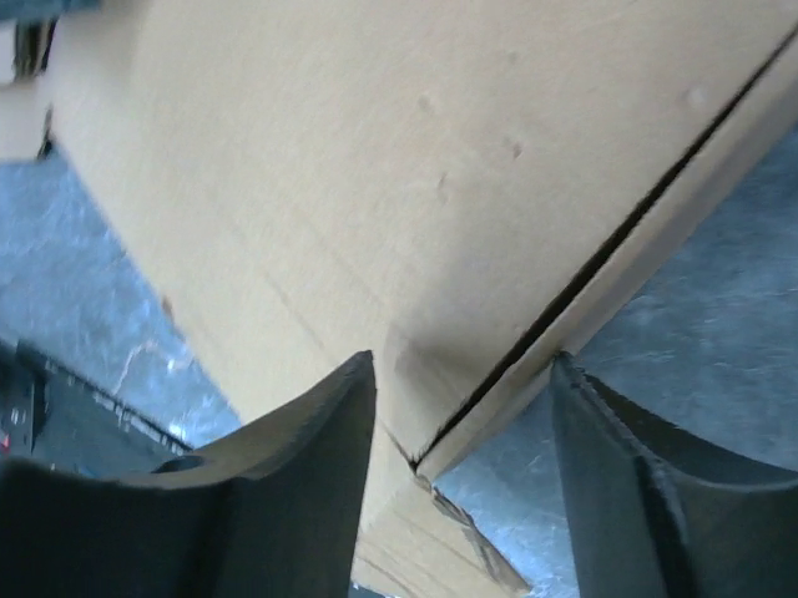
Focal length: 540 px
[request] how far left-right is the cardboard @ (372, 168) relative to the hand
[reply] left by 0.027 m
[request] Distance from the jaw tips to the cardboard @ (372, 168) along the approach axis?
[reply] roughly 0.049 m
